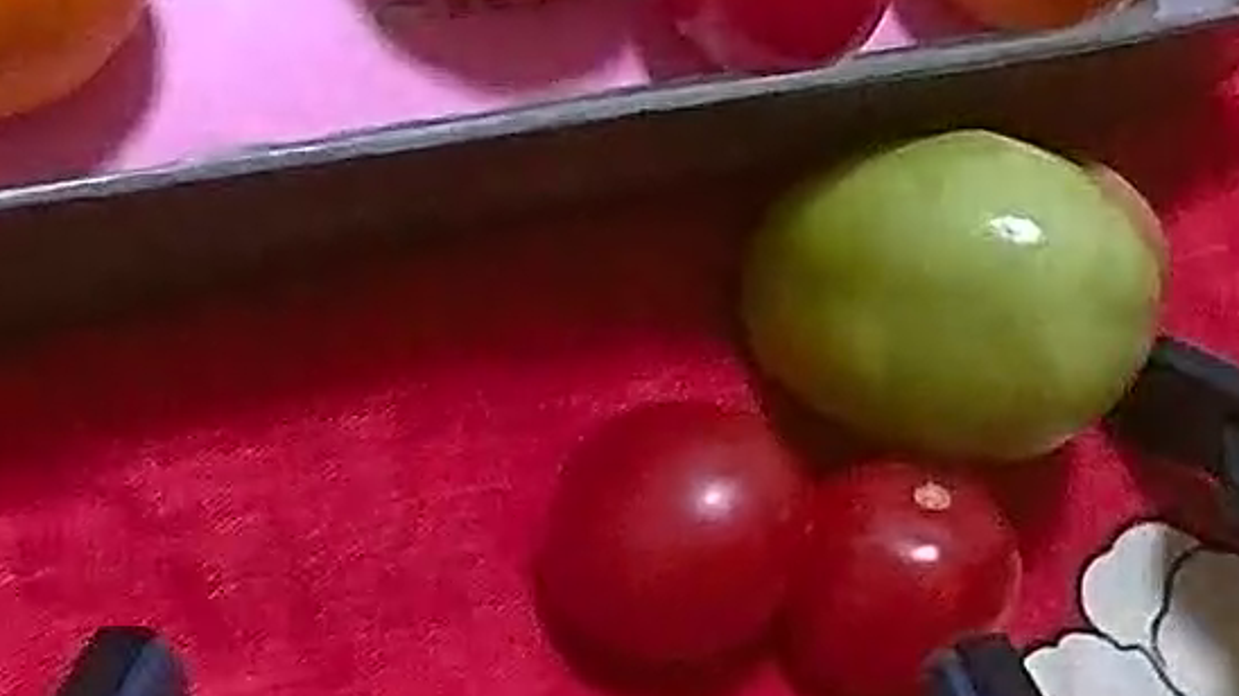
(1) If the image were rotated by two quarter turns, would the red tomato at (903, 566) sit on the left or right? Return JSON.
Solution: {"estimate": "left"}
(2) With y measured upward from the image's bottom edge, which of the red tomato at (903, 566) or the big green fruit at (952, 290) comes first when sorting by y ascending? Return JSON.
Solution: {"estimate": "the red tomato"}
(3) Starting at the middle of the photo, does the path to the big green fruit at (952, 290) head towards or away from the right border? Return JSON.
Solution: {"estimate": "towards"}
